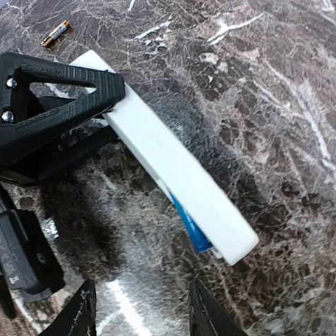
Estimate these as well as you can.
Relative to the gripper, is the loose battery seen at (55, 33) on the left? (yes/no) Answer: yes
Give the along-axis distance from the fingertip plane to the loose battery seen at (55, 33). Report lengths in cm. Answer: 23.4 cm.
